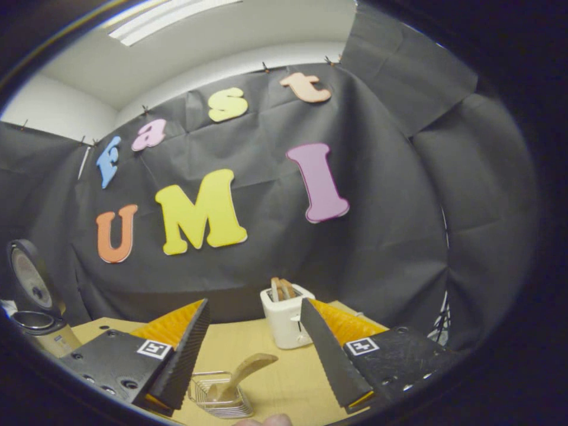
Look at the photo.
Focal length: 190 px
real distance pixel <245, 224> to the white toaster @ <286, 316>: 37.1 cm.
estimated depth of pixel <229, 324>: 58.6 cm.
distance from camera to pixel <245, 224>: 64.1 cm.
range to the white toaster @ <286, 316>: 37.8 cm.
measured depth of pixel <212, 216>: 65.5 cm.
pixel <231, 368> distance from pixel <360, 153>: 87.2 cm.
